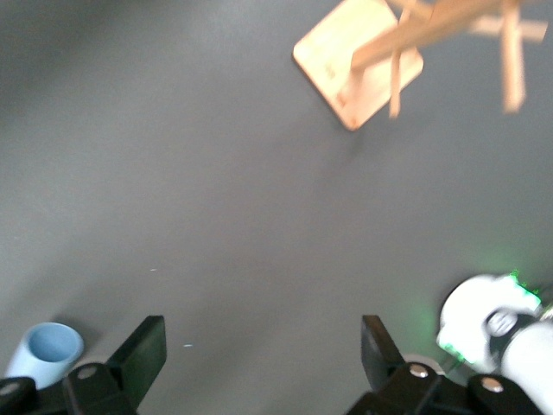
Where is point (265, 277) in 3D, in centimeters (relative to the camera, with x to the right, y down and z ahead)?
(-2.4, 12.2, 59.2)

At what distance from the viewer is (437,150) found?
0.584 meters

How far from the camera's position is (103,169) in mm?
510

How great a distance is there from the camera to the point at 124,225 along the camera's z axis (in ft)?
1.755

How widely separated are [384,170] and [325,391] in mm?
452

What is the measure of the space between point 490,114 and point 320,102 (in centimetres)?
30.9

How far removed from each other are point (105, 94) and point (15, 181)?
0.190 meters

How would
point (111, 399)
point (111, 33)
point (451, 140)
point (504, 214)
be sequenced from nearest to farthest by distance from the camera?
point (111, 399) → point (111, 33) → point (451, 140) → point (504, 214)

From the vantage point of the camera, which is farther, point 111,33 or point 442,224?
point 442,224

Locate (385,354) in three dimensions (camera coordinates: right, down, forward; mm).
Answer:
(37, 51, 117)

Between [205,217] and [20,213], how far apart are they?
27.8cm

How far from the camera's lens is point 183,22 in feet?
1.574

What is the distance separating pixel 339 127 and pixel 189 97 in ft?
0.790

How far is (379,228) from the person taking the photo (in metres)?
0.603

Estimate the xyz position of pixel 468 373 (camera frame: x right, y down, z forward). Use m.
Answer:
(0.387, 0.335, 0.675)

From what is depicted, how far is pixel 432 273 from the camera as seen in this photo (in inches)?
25.27

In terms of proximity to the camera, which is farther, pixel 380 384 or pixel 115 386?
pixel 380 384

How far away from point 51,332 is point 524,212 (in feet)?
2.862

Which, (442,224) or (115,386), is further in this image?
(442,224)

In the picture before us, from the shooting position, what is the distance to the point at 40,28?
45.6 cm

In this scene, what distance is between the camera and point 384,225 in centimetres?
60.3

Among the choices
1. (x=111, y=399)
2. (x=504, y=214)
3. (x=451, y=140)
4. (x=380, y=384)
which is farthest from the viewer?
(x=504, y=214)

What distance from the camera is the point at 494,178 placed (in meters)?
0.614
